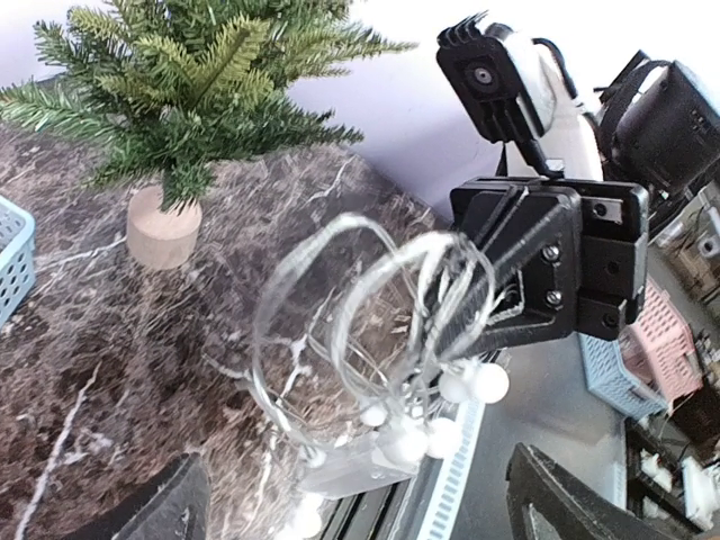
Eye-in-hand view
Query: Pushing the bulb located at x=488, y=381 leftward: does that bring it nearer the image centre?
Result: yes
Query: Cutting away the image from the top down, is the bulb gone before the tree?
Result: no
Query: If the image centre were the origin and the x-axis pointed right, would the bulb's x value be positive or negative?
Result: positive
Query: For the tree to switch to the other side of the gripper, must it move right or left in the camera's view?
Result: right
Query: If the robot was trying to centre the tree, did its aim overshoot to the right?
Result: yes
